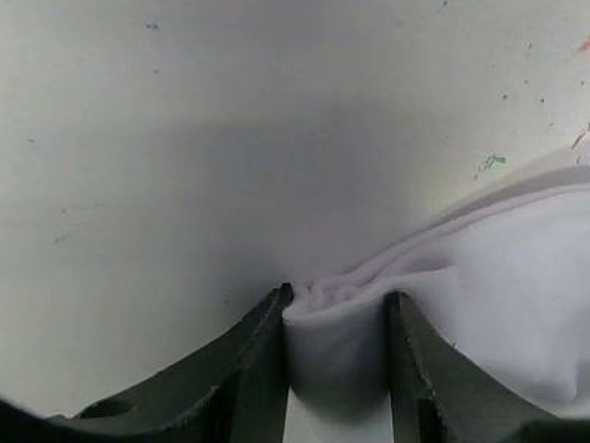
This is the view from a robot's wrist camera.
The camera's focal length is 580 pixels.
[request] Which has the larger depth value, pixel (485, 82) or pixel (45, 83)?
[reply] pixel (485, 82)
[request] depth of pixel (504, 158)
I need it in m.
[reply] 0.156
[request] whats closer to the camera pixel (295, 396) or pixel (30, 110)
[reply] pixel (30, 110)
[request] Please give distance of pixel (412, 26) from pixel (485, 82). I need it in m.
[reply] 0.027
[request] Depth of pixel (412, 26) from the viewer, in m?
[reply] 0.129
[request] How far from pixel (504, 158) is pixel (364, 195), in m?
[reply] 0.043
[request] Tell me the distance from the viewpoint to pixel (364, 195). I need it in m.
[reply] 0.147
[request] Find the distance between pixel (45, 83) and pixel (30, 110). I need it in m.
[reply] 0.006
